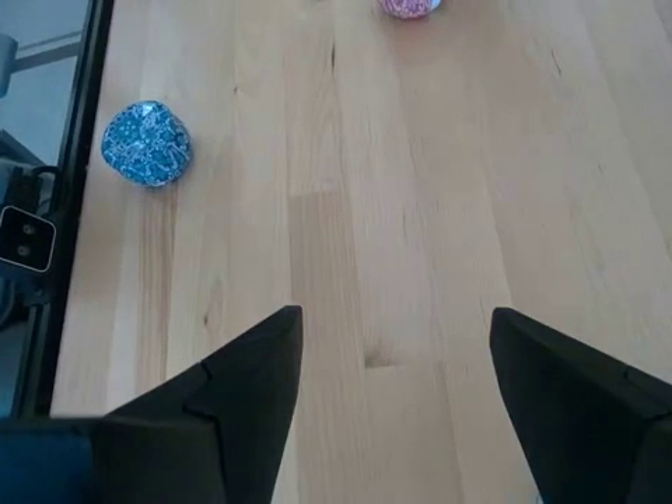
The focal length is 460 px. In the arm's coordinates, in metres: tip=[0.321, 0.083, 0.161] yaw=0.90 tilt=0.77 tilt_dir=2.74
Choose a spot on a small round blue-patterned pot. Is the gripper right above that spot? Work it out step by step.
Small round blue-patterned pot: pixel (144, 147)
Going straight down, the gripper lands at: (451, 387)
Error right in the picture ≈ -0.207 m
Error up in the picture ≈ 0.170 m
Picture right, in the arm's axes = (cos(yaw), sin(yaw)) = (cos(0.90), sin(0.90)) = (0.622, 0.783)
Picture up, in the arm's axes = (-sin(yaw), cos(yaw)) = (-0.783, 0.622)
Move = error right × picture right + error up × picture up = -0.207 × (0.622, 0.783) + 0.170 × (-0.783, 0.622) = (-0.262, -0.056) m
Goal = tip + move = (0.321, 0.083) + (-0.262, -0.056) = (0.059, 0.027) m
Length of the move = √((-0.262)² + (-0.056)²) = 0.268 m
Lined up (within 0.02 m)? 0.268 ≥ 0.02, so no
